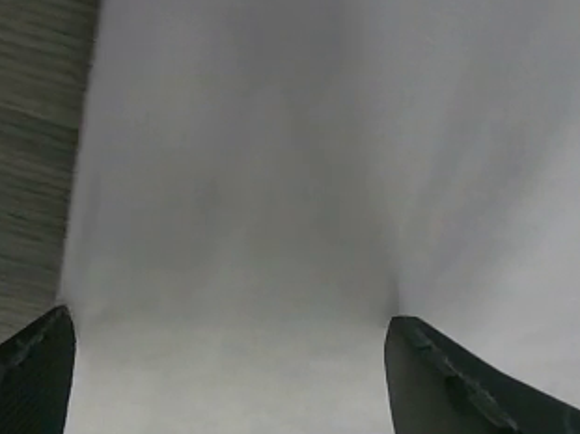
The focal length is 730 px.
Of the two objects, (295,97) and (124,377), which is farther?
(124,377)

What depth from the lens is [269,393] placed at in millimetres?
168

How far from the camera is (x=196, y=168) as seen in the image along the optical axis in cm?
13.5

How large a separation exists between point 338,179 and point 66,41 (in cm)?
5.4

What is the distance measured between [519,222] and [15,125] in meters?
0.10

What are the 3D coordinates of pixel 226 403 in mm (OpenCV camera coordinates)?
(-15, 43, 169)

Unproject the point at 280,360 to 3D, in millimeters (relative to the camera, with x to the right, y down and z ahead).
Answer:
(-2, 32, 163)

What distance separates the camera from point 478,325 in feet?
0.53

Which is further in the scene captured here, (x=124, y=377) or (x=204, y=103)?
(x=124, y=377)

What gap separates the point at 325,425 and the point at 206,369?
34 mm

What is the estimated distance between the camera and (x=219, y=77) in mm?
126

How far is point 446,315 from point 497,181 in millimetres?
33

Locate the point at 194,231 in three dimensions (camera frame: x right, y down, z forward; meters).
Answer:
(-0.019, 0.003, 0.143)

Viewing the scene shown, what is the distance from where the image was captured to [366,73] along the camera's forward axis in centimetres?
12.8

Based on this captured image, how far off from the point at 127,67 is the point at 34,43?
0.02m

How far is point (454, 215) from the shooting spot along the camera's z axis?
5.73 inches

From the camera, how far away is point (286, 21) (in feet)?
0.40

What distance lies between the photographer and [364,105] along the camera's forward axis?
5.16 inches

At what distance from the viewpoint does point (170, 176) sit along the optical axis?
13.5 centimetres

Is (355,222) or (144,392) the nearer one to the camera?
(355,222)

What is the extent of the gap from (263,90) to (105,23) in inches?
1.13
